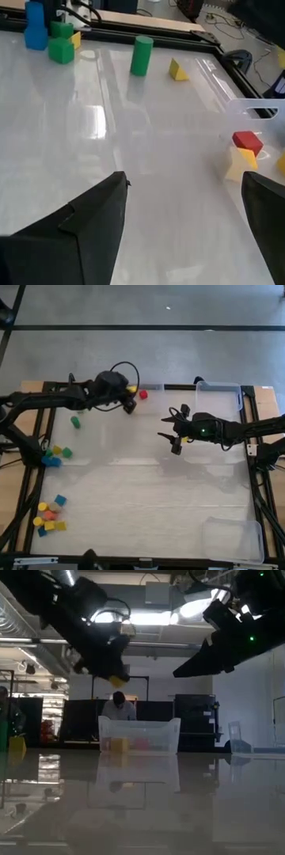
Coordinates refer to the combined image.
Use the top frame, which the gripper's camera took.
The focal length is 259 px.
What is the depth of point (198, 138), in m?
0.375
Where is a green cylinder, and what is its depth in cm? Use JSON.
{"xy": [140, 55], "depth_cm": 44.3}
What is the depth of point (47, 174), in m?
0.277
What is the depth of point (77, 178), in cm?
28.2
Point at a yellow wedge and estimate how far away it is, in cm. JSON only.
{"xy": [178, 71], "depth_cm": 47.4}
